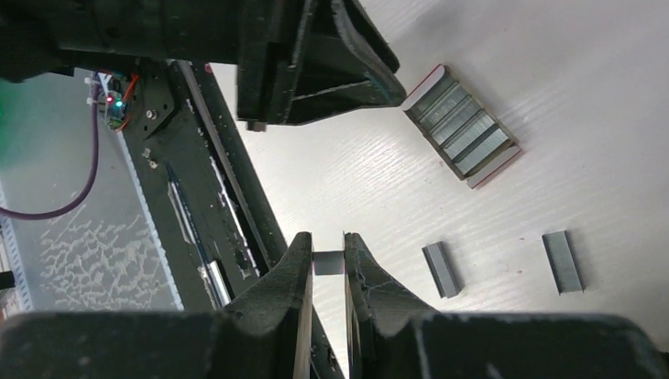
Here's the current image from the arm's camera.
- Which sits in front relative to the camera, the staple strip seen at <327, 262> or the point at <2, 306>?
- The staple strip seen at <327, 262>
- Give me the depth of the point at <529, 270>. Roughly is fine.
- 244 mm
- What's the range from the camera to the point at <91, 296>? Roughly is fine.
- 513 mm
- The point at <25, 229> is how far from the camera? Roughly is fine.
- 612 mm
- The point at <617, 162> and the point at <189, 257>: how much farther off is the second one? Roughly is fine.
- 187 mm
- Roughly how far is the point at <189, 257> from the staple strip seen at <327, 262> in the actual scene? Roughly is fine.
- 309 mm
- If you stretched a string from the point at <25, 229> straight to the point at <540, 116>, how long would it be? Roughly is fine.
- 721 mm
